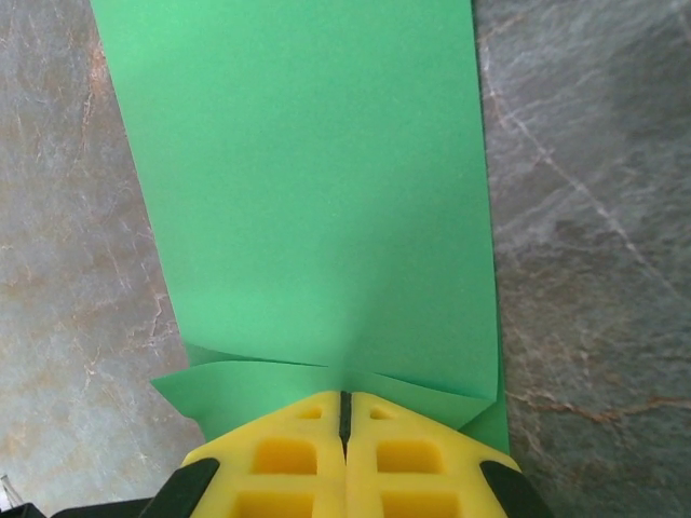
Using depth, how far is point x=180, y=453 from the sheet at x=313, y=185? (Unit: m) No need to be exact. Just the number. 0.14
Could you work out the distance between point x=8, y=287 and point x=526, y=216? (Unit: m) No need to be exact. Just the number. 0.32
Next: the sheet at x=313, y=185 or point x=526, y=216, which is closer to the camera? point x=526, y=216
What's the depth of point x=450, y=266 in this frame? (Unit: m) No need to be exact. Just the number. 0.07
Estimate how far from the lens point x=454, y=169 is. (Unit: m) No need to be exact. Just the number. 0.06
